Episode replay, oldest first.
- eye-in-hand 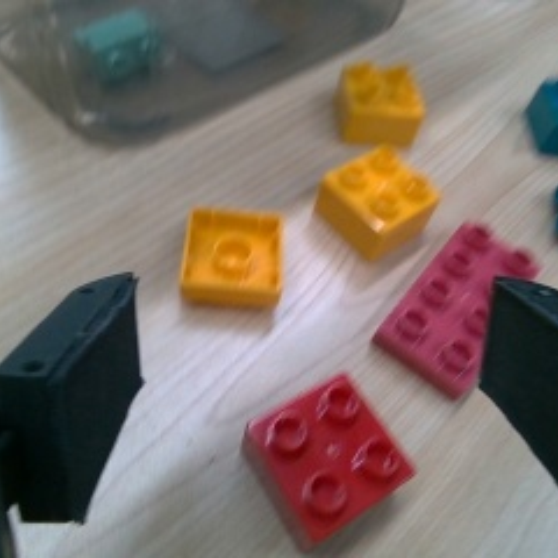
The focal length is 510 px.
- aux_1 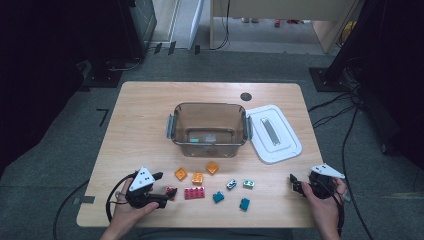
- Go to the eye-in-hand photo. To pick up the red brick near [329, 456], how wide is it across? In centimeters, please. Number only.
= 3.1
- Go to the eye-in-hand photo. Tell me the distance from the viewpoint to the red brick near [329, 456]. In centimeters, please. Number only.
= 12.4
